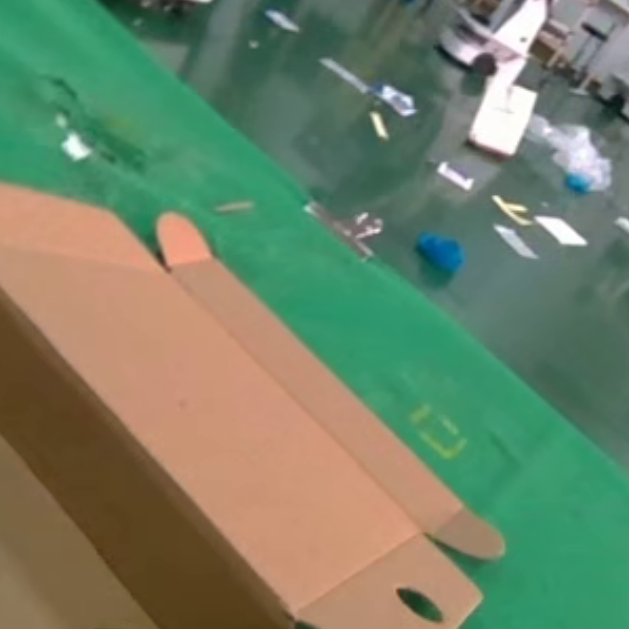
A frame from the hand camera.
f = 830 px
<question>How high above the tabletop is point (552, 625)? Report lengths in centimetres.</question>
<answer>about 0.0 centimeters</answer>
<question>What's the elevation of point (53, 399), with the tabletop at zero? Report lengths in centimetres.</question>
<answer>about 3.1 centimeters</answer>
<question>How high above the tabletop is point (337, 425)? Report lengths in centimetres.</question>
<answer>about 0.0 centimeters</answer>
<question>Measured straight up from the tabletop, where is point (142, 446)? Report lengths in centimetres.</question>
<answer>about 4.8 centimeters</answer>
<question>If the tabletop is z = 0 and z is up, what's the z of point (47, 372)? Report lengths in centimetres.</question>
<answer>about 3.8 centimeters</answer>
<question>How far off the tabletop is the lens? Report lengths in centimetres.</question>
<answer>about 27.9 centimeters</answer>
